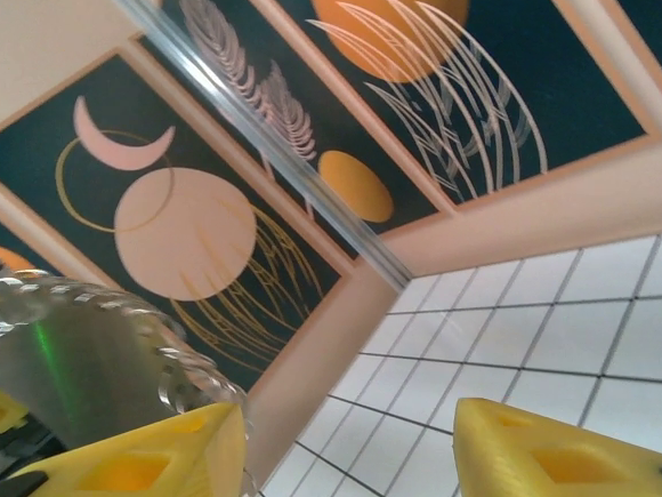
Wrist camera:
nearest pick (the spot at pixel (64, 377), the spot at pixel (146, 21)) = the spot at pixel (64, 377)
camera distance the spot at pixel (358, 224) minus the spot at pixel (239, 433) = 0.876 meters
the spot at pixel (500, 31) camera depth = 0.490 meters
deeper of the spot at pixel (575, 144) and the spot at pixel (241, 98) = the spot at pixel (241, 98)
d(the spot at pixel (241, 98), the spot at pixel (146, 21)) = 0.221 meters
